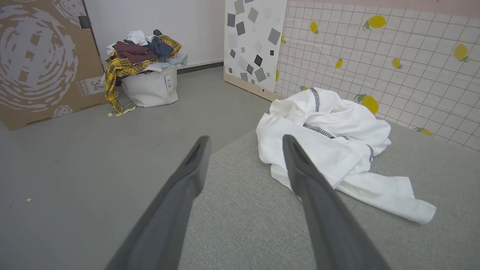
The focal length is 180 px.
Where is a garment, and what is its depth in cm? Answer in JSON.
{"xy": [137, 53], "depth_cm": 100.9}
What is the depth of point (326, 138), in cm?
25.9
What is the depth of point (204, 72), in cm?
191.5
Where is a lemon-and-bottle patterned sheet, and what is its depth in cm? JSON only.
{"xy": [392, 56], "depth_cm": 76.8}
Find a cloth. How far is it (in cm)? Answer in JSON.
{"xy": [340, 134], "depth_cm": 29.8}
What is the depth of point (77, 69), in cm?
104.6
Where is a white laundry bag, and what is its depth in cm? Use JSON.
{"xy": [149, 87], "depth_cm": 113.8}
